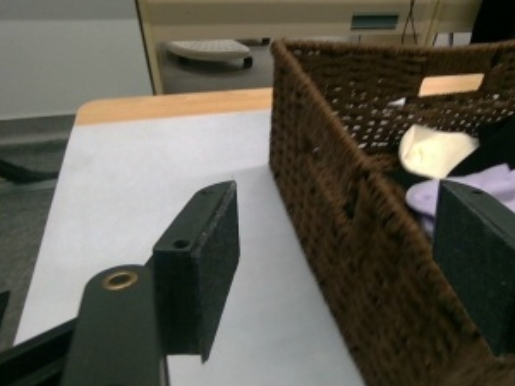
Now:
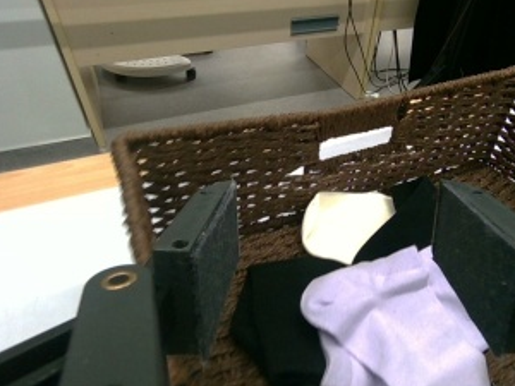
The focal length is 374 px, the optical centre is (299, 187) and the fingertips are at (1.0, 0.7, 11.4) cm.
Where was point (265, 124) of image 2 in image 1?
[385, 50]
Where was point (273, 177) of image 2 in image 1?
[380, 103]
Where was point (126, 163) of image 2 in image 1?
[290, 58]
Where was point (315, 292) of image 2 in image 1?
[419, 190]
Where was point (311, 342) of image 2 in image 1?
[416, 223]
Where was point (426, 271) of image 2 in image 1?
out of view
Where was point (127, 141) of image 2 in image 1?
[285, 44]
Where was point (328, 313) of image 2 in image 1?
[430, 204]
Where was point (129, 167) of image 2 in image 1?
[293, 60]
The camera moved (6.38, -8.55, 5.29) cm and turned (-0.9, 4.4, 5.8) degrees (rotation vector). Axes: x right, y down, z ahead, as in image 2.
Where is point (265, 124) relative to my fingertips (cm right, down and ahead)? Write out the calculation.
Same point in image 1: (385, 50)
Lens distortion: small
Corrected for the turn = (385, 50) rotated by (0.9, -4.4, -5.8) degrees = (341, 39)
Parallax in y = 39 - 124 = -85 px
Pixels from centre = 39 - 187 = -148 px
Depth = (focal length * move down - pixels from centre * move ahead) / parallax = (374 * (-8.55) - (-148) * 5.29) / (-85) = (-3197.7 - (-782.92)) / (-85) = -2414.78 / (-85) = 28.4 cm
Right of the camera = (x - centre x) * depth / focal length = (265 - 299) * 28.4 / 374 = -2.6 cm
Down from the camera = (y - centre y) * depth / focal length = (124 - 187) * 28.4 / 374 = -4.8 cm
From the fingertips = (right, down, depth) - fingertips = (-2.6, -4.8, 28.4) - (1.0, 0.7, 11.4) = (-3.6, -5.5, 17.0) cm
Would the fingertips close on that exact spot? no
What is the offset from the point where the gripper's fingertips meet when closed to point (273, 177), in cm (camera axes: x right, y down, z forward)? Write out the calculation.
Same point in image 1: (380, 103)
Lens distortion: small
Corrected for the turn = (380, 103) rotated by (0.9, -4.4, -5.8) degrees = (342, 92)
Parallax in y = 92 - 177 = -85 px
Pixels from centre = 92 - 187 = -95 px
Depth = (focal length * move down - pixels from centre * move ahead) / parallax = (374 * (-8.55) - (-95) * 5.29) / (-85) = (-3197.7 - (-502.55)) / (-85) = -2695.15 / (-85) = 31.7 cm
Right of the camera = (x - centre x) * depth / focal length = (273 - 299) * 31.7 / 374 = -2.2 cm
Down from the camera = (y - centre y) * depth / focal length = (177 - 187) * 31.7 / 374 = -0.8 cm
From the fingertips = (right, down, depth) - fingertips = (-2.2, -0.8, 31.7) - (1.0, 0.7, 11.4) = (-3.2, -1.5, 20.3) cm
Would the fingertips close on that exact spot? no
